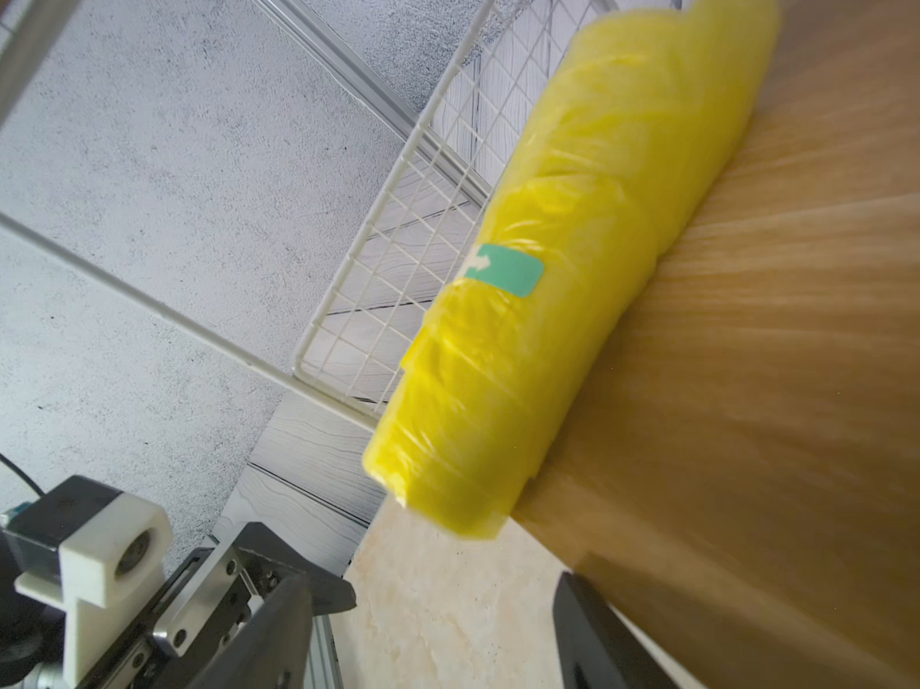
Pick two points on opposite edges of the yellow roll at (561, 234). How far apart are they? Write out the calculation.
Real size: about 4.8 cm
Edges: (493, 196), (645, 282)
Size in pixels = sqrt((645 - 493)^2 + (282 - 196)^2) = 175 px
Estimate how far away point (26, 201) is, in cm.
45.1
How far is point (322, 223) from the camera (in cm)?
58.7
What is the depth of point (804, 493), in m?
0.068
